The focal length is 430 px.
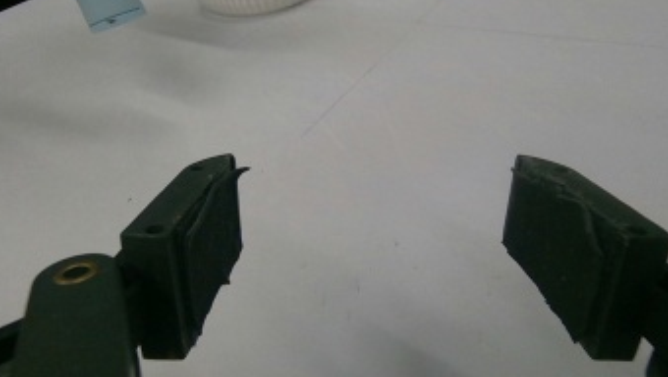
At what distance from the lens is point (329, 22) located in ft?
1.028

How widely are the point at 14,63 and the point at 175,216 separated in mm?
400

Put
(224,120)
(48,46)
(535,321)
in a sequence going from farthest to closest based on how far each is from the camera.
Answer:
1. (48,46)
2. (224,120)
3. (535,321)

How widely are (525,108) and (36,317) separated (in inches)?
8.06

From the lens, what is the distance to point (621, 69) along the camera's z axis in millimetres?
211

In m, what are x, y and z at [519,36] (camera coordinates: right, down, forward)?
(0.112, -0.092, 0.251)

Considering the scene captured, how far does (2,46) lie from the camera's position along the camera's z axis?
1.322 ft

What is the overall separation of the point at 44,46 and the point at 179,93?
0.683 feet

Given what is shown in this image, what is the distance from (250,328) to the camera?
0.486ft

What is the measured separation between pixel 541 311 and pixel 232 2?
319 mm

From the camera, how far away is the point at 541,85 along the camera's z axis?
0.214m

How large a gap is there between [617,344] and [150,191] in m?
0.196

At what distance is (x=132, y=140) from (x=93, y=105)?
68 mm

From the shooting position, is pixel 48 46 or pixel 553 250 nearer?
pixel 553 250

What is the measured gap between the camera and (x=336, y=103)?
0.236m

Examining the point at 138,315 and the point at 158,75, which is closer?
the point at 138,315

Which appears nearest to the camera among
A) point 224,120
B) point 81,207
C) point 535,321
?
point 535,321

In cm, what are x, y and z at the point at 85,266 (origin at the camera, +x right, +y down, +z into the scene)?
(-3.9, 1.2, 6.7)

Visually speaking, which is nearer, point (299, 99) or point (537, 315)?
point (537, 315)

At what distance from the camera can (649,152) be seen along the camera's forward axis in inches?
6.73

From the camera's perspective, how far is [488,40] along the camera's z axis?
0.255 m

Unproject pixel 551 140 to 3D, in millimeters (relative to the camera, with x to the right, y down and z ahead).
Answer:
(96, -21, 186)

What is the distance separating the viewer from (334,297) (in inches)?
5.94
